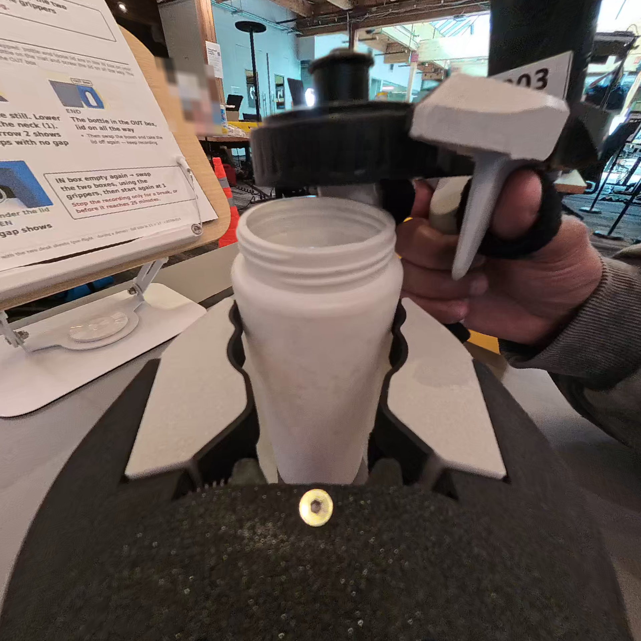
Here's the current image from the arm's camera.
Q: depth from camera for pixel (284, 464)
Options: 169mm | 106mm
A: 169mm
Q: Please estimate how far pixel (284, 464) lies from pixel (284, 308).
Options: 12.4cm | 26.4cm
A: 12.4cm
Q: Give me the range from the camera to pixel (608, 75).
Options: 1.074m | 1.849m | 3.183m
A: 1.849m
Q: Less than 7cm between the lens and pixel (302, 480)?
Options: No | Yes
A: No
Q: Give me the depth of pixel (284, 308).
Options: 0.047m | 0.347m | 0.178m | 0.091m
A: 0.091m
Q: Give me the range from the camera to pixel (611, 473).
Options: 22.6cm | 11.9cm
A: 22.6cm
